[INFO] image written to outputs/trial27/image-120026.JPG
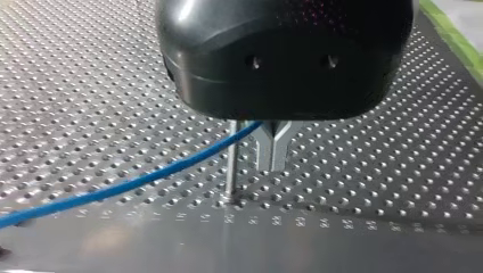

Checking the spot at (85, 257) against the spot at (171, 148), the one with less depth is the spot at (85, 257).
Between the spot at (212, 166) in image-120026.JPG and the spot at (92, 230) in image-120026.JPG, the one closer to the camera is the spot at (92, 230) in image-120026.JPG.
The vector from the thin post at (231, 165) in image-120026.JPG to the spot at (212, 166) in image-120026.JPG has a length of 5.8 centimeters.
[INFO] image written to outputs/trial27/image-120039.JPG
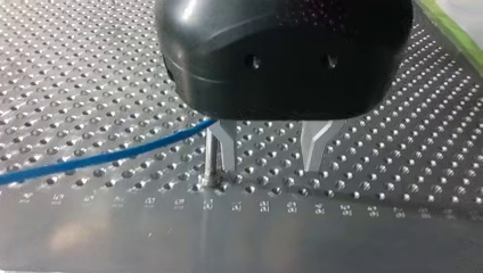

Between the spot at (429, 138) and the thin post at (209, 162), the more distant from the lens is the spot at (429, 138).
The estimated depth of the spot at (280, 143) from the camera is 29.8 centimeters.
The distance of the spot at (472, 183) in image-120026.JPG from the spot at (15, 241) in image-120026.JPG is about 40.2 centimeters.
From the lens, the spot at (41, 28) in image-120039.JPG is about 40.9 centimeters away.
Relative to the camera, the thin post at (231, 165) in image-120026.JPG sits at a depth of 27.7 centimeters.
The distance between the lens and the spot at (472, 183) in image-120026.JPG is 33.8 centimeters.
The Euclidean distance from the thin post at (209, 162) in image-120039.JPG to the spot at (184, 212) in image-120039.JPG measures 3.8 centimeters.
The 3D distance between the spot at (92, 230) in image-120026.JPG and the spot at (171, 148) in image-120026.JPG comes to 11.0 centimeters.
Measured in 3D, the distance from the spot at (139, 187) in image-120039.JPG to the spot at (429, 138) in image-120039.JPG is 26.4 centimeters.
